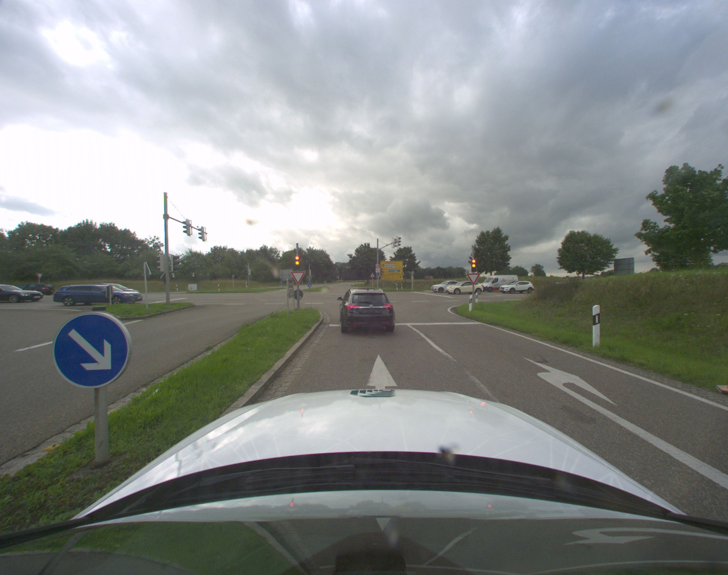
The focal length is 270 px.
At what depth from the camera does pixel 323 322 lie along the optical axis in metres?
11.7

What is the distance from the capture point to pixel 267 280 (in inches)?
2667

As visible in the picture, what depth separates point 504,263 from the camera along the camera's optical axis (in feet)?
161

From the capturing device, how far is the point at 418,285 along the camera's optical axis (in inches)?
2176

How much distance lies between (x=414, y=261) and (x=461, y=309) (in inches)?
1693

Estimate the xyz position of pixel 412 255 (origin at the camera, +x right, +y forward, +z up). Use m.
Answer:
(9.04, 56.27, 6.22)

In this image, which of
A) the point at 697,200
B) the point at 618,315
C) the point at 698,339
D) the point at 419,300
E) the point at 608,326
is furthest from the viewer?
the point at 419,300

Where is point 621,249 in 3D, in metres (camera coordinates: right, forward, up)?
(46.03, 49.61, 6.62)

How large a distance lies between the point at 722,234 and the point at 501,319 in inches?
491

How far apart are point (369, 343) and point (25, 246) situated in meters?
72.9

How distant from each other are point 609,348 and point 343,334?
681cm

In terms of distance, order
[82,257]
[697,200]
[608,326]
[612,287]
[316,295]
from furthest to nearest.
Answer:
[82,257] > [316,295] > [697,200] > [612,287] > [608,326]

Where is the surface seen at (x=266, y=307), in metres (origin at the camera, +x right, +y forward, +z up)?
(-7.13, 18.94, -1.45)

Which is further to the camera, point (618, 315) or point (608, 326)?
point (618, 315)

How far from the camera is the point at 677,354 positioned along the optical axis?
6039mm

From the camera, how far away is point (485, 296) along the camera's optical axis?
95.0 ft

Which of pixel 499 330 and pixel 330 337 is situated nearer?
pixel 330 337

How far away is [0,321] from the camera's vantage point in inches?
519

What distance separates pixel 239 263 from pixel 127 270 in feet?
86.5

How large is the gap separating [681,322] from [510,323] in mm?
4277

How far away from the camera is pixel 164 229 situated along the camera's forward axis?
18135mm

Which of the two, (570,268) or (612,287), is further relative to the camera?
(570,268)

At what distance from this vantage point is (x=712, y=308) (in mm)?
7145
